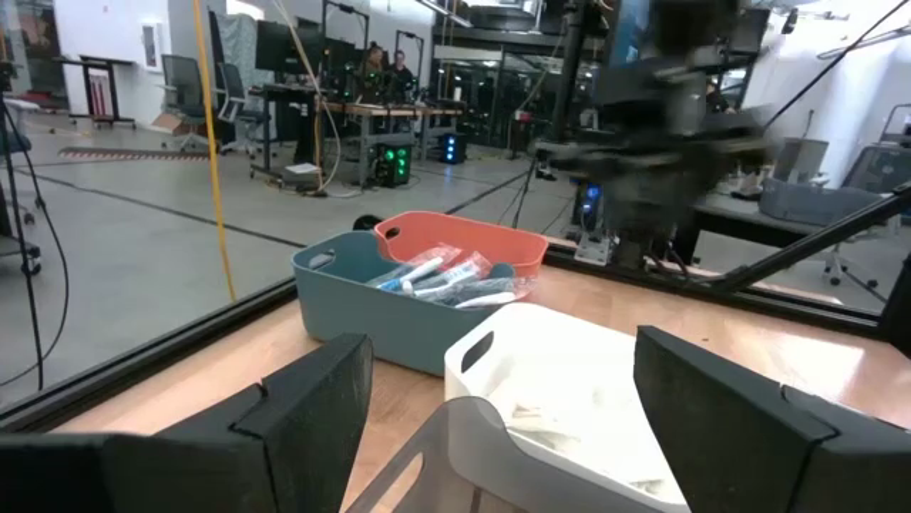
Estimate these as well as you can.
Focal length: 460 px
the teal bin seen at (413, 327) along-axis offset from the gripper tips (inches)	9.9
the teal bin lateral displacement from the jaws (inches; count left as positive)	2.0
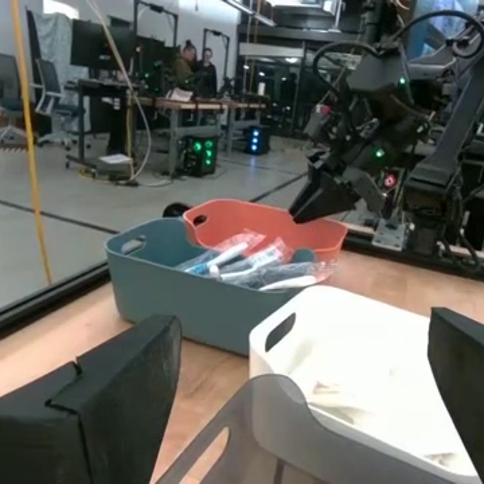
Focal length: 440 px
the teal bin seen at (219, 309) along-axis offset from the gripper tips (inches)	10.0
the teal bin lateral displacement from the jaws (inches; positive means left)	2.0
